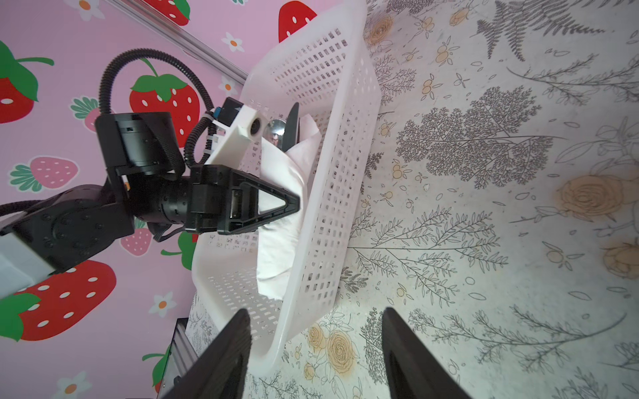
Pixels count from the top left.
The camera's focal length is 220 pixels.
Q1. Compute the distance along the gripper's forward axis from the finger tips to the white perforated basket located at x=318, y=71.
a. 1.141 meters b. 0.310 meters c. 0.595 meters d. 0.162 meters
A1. b

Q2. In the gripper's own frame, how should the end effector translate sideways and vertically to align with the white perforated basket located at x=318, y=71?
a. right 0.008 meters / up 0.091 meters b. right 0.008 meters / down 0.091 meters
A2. a

